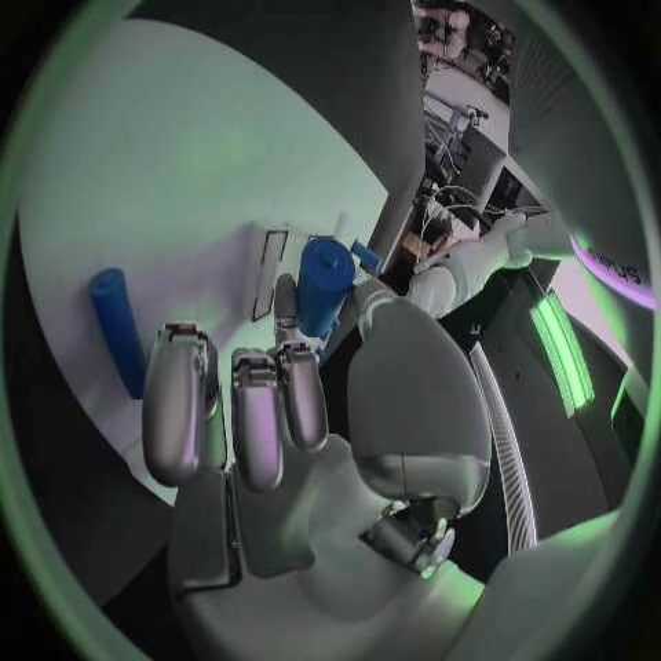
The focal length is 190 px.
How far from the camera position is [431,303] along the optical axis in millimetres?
331

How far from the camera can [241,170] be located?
7.4cm

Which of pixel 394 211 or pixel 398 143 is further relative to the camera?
pixel 394 211

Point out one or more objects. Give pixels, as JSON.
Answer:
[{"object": "blue peg", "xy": [117, 331]}, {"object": "short blue cylinder", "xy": [324, 285]}]

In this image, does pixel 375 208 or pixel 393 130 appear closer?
pixel 393 130

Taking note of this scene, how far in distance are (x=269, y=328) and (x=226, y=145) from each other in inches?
5.23

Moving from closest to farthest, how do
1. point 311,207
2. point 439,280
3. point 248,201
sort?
point 248,201
point 311,207
point 439,280

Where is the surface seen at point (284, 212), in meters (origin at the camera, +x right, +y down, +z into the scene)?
(-0.029, -0.064, 0.116)

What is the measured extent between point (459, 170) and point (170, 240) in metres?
1.65

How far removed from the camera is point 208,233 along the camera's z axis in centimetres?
7.7

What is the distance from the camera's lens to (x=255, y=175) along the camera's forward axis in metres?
0.08

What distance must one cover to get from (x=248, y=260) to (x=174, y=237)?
5.1cm

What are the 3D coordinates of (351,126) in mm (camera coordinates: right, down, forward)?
(21, -137, 119)

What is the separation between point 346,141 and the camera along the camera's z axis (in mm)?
126

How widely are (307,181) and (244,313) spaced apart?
0.09 meters

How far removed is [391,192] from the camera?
30.1cm

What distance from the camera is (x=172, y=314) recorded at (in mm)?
77

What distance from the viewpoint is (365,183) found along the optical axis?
0.638 feet
